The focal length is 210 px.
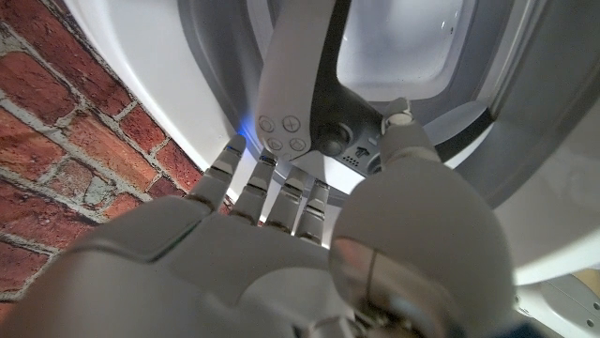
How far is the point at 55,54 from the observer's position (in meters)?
0.317

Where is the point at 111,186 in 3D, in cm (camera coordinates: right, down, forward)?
(-38.1, 1.8, 41.2)

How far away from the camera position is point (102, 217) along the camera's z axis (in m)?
0.411

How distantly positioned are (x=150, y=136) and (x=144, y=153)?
0.036 metres

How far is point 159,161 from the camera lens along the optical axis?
1.609ft

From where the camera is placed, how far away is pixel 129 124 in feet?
1.377

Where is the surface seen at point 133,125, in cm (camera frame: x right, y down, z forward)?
(-34.7, -9.6, 42.6)

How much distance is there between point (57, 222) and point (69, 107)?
0.181m

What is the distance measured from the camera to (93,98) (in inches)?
14.38

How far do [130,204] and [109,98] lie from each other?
0.203m

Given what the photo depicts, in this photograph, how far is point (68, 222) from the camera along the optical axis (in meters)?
0.367

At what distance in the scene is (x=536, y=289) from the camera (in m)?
0.301

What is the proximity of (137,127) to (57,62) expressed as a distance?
13.5cm

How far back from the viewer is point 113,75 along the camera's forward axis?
1.267 ft

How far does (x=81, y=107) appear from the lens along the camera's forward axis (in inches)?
13.95

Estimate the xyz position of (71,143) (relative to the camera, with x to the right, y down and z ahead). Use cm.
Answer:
(-38.8, -5.1, 34.9)

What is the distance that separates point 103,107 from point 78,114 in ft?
0.118
